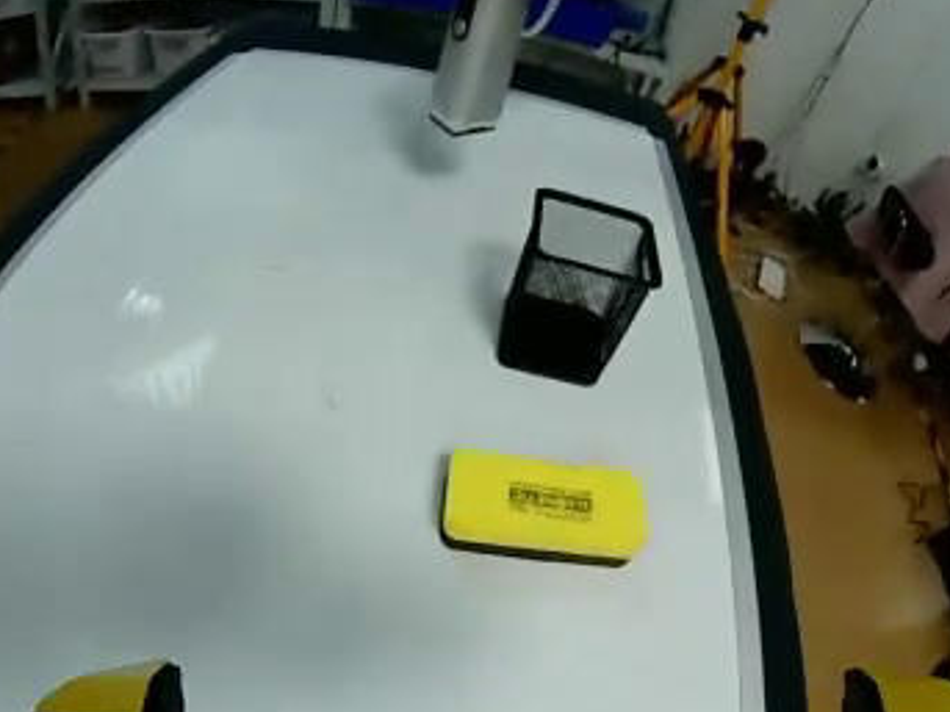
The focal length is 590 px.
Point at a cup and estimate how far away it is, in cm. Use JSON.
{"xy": [580, 281], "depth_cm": 32.5}
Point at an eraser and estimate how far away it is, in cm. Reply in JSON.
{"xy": [547, 505], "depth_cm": 30.2}
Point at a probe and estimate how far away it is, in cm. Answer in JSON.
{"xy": [472, 23], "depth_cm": 33.8}
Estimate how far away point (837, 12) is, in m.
1.750
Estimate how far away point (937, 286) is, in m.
1.349
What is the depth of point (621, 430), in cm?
38.1
